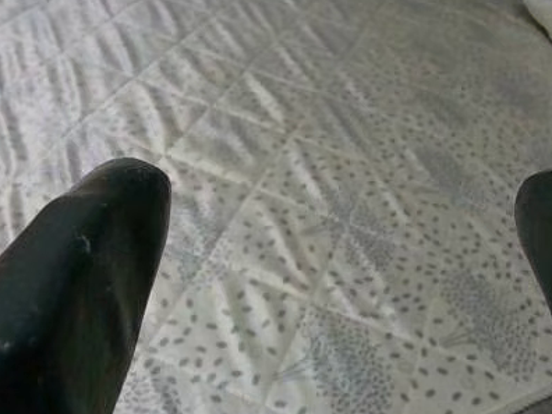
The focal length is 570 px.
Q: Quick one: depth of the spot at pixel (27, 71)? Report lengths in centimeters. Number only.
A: 63.5
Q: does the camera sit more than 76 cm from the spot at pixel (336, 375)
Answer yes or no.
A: No
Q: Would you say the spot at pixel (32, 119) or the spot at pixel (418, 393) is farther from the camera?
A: spot at pixel (32, 119)
